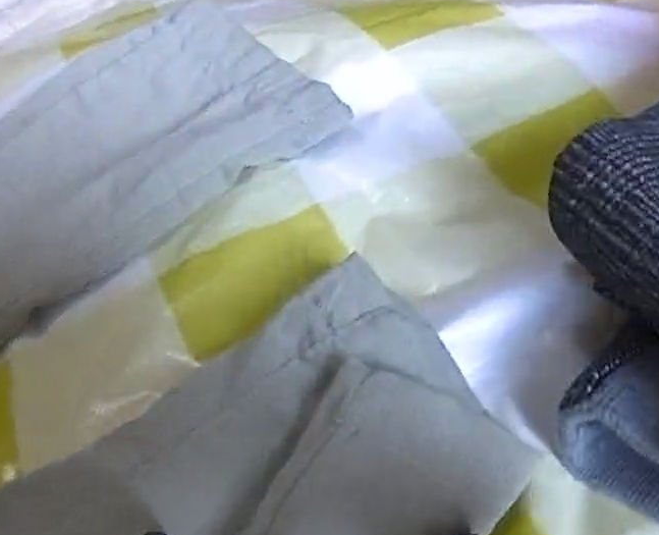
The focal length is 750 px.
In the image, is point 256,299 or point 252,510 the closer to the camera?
point 252,510

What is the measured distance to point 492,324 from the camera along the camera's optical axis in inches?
7.31

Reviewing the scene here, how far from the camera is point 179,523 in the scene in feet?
0.46

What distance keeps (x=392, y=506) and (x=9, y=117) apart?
246mm

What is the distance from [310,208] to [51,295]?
3.29 inches

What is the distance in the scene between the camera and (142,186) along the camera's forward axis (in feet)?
0.80

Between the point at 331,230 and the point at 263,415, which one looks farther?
the point at 331,230

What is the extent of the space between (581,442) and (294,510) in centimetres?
6.8

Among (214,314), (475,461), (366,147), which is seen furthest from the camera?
(366,147)

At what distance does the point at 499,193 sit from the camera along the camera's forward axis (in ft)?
0.71

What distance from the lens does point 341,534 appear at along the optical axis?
131mm

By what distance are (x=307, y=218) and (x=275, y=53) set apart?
3.57 inches

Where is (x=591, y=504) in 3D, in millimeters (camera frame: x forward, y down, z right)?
(151, 50, 57)

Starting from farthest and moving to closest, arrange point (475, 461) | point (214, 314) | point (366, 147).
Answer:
1. point (366, 147)
2. point (214, 314)
3. point (475, 461)

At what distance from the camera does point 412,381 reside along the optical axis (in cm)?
15.2

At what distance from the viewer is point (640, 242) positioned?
0.18 m

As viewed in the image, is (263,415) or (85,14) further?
(85,14)

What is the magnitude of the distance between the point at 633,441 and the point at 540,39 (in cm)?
17.2

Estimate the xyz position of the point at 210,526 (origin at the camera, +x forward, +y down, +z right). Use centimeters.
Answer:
(14.0, 5.0, -2.3)

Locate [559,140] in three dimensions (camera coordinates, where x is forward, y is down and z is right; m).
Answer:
(0.231, -0.042, 0.073)

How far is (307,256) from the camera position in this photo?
21.1cm

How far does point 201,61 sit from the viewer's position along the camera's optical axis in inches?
11.33

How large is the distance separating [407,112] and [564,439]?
0.416ft
